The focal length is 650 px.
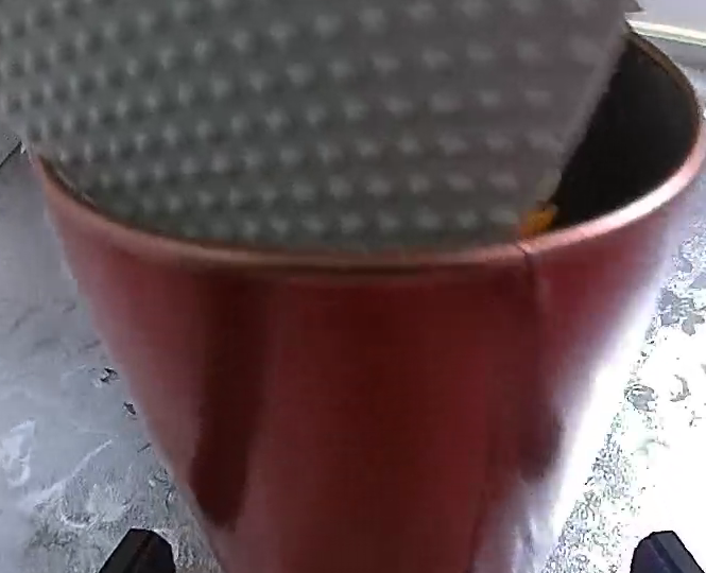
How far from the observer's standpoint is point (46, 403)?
209 mm

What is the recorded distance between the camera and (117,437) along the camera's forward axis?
0.198 metres

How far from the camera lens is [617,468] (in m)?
0.180

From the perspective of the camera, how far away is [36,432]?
7.91 inches

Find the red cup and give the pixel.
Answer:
(380,418)

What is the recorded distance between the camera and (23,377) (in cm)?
21.9

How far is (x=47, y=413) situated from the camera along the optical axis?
20.7 centimetres

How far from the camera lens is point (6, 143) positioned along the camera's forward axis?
0.333 metres
